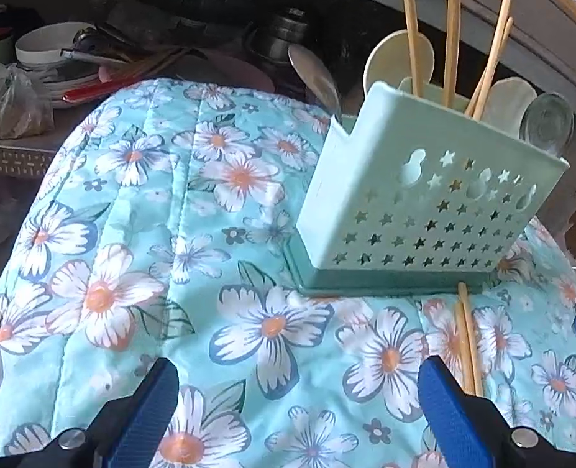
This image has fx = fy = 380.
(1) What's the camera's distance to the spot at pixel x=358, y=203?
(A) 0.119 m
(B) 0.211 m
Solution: B
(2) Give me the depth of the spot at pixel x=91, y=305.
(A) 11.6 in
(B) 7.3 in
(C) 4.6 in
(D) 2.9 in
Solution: B
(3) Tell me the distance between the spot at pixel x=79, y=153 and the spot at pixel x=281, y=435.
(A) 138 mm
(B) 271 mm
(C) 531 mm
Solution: B
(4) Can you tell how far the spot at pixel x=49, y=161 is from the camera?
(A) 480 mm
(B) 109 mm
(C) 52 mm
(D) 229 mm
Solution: A
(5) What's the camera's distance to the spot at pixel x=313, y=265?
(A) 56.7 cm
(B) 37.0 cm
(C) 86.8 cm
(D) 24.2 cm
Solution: D
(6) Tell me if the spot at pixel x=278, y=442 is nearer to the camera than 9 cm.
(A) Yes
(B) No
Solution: B
